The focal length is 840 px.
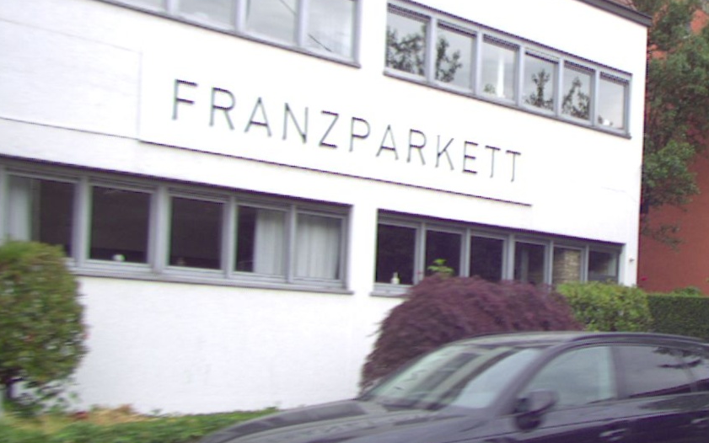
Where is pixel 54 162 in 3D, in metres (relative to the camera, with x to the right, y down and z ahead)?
(-4.27, -0.78, 13.09)

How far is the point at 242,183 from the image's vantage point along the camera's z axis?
1436cm

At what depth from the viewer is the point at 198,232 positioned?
20.3 meters

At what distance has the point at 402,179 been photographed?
51.9 ft

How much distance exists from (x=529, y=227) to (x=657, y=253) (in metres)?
8.71

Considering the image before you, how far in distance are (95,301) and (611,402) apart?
970 centimetres

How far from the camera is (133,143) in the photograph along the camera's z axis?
13546 mm

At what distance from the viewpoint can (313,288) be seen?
48.6 feet

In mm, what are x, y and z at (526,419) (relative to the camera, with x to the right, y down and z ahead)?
(1001, 1108, 4713)

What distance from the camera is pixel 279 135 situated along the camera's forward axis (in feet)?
48.1

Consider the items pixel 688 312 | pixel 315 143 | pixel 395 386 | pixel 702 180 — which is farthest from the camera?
pixel 702 180

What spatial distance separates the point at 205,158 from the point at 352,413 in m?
9.71

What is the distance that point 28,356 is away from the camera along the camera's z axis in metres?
10.3

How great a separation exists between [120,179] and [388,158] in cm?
470

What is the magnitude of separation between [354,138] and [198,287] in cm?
380

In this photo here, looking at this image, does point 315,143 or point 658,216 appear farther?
point 658,216

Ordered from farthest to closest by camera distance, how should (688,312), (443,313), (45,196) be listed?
(45,196) → (688,312) → (443,313)

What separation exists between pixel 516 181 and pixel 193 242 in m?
7.77

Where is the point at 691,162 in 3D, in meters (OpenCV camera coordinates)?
(9.84, -1.73, 23.63)

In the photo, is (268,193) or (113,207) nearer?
(268,193)

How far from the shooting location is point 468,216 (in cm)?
1660

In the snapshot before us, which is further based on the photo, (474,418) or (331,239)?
(331,239)

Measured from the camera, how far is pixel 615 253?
62.9 ft
